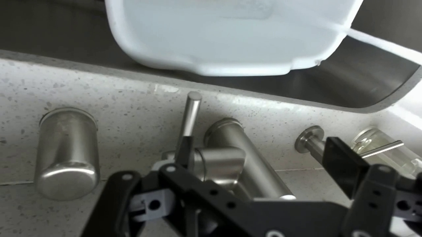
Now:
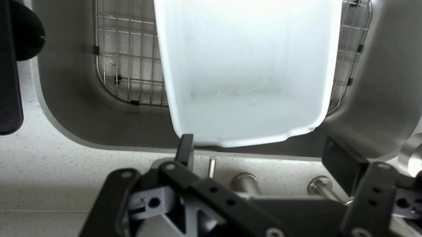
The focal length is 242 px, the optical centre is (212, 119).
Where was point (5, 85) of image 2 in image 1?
out of view
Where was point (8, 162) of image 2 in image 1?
out of view
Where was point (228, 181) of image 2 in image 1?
[202, 129]
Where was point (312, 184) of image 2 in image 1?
[302, 137]
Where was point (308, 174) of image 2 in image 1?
[303, 123]
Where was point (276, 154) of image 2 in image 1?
[271, 94]
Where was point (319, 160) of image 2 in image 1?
[320, 105]
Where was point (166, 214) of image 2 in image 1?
on the gripper
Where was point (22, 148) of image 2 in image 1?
out of view
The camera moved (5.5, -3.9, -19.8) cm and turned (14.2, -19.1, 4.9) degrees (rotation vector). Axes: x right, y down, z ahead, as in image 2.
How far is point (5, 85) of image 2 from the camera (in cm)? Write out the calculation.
Match in image 1: out of view, so can't triangulate
Depth by eye ≈ 29.8 cm
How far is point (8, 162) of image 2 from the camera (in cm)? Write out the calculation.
Match in image 1: out of view, so can't triangulate
Depth by eye ≈ 39.2 cm
